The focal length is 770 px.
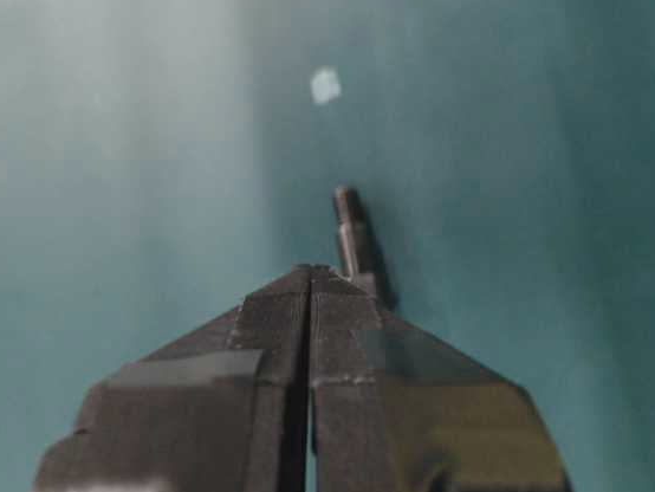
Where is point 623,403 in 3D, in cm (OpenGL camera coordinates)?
(11.1, -5.9, -28.7)

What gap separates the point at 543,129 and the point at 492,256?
0.182 ft

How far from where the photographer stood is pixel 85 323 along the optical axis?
32.3 centimetres

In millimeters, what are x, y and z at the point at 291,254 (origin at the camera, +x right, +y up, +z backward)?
(-15, -4, -314)

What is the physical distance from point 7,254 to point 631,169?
0.263m

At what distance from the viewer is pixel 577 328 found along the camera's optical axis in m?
0.295

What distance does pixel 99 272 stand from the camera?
32.6 centimetres

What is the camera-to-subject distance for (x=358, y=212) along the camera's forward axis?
0.313m

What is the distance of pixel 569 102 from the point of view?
1.018 feet

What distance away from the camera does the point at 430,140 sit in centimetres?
31.6

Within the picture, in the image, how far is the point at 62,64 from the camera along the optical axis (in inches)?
13.61

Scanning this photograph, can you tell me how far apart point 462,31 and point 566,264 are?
0.346ft

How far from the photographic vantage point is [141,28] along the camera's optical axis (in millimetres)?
343

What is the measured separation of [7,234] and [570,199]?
0.781 feet

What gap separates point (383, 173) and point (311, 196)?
3.1 cm

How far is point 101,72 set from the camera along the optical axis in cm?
34.2

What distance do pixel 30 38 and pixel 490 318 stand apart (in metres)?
0.239

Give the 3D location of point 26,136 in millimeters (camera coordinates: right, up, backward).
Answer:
(-134, 49, -342)
